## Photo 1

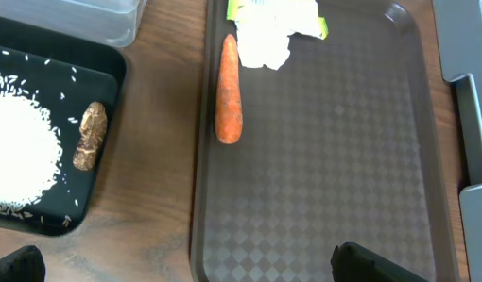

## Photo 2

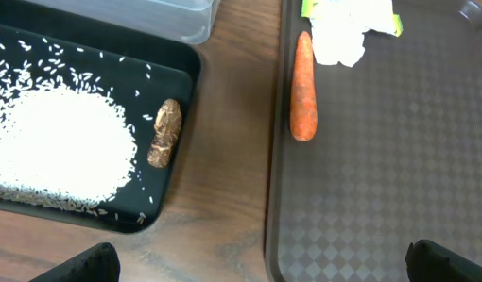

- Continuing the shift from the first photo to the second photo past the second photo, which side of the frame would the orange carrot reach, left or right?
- Right.
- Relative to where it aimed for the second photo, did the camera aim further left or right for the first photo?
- Right.
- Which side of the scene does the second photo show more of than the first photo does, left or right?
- Left.
